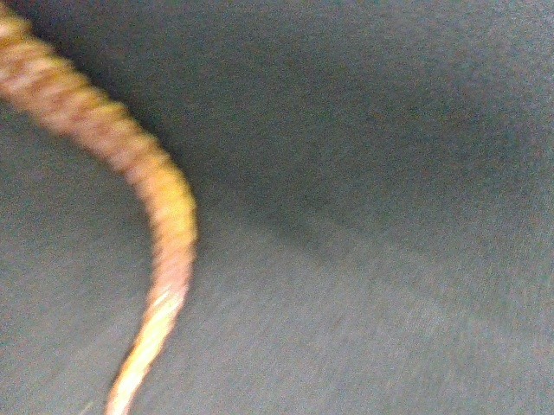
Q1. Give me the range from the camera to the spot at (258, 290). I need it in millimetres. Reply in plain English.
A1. About 139 mm from the camera.

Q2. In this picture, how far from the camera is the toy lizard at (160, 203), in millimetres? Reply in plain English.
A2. The toy lizard at (160, 203) sits about 136 mm away.

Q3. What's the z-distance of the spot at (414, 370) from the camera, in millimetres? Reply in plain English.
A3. It's roughly 138 mm from the lens.

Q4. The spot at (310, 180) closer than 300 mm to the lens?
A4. Yep.

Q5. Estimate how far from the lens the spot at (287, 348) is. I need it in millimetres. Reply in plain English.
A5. The camera is 139 mm from the spot at (287, 348).

